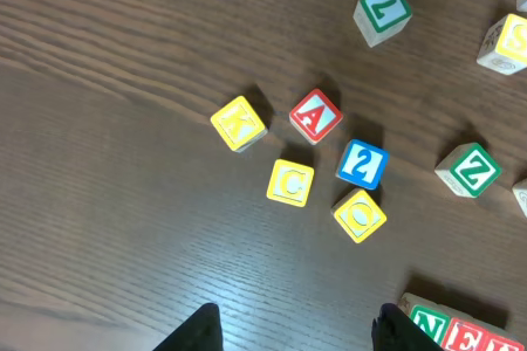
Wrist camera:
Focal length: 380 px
(1) With zero at the image's left edge, would a horizontal ruler reading at the yellow-faced cube seen at column 357, row 213 exceed one at the green-edged cube seen at column 470, row 169?
Solution: no
(2) If the robot grabbed at the view's centre and missed the green-edged cube seen at column 470, row 169, on which side of the green-edged cube seen at column 470, row 169 did that attempt land, left or right?
Solution: left
